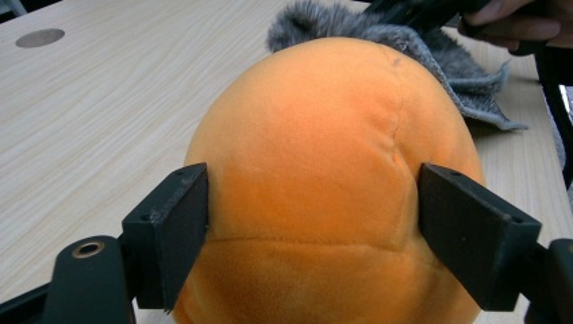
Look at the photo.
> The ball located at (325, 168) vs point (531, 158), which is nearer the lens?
The ball located at (325, 168).
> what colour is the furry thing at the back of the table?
grey
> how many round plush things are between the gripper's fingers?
just one
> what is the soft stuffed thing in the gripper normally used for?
it's normally for cuddling or playing with.
